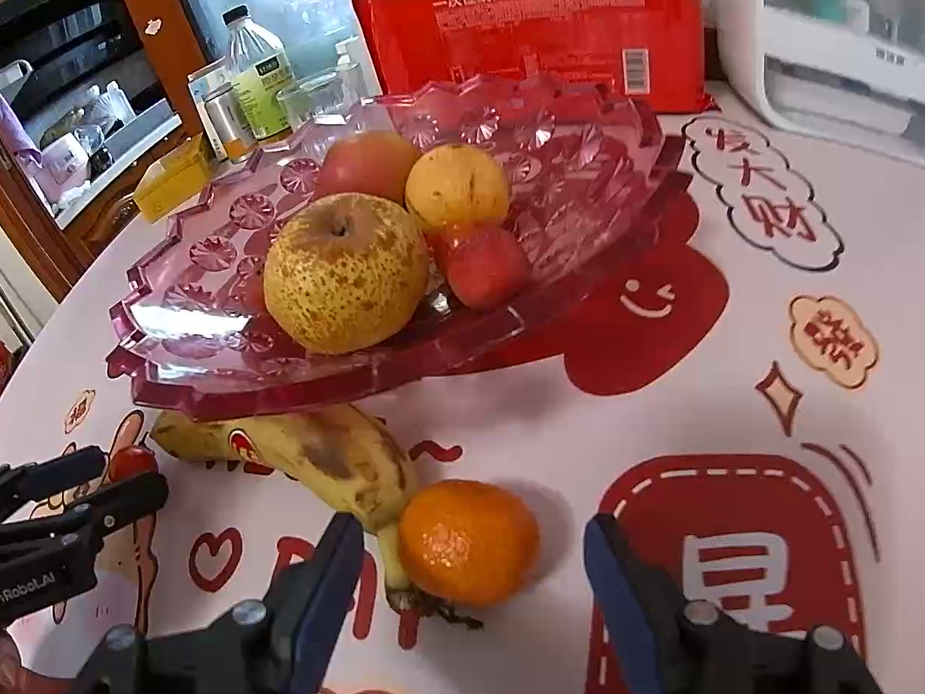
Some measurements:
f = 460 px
(1) Dragging both straight at the camera, does the tangerine @ (469, 537) reach it after the small red fruit @ (485, 267)?
A) no
B) yes
Solution: A) no
(2) With one ping from a sonar on the camera, would it pick up the echo off the tangerine @ (469, 537) before the one off the small red fruit @ (485, 267)?
A) no
B) yes
Solution: B) yes
